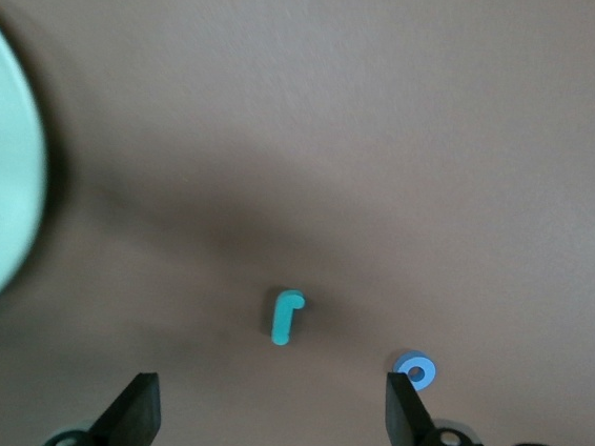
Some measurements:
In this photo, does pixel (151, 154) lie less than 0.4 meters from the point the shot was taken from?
yes
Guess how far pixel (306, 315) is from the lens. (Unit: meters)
Somewhere near 0.241 meters.
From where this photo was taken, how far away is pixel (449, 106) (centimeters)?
About 21.9 centimeters from the camera.
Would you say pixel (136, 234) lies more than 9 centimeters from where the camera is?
yes
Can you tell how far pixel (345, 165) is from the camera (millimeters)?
Roughly 221 millimeters from the viewpoint.
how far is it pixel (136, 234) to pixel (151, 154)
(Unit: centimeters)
I get 4.4 centimeters.
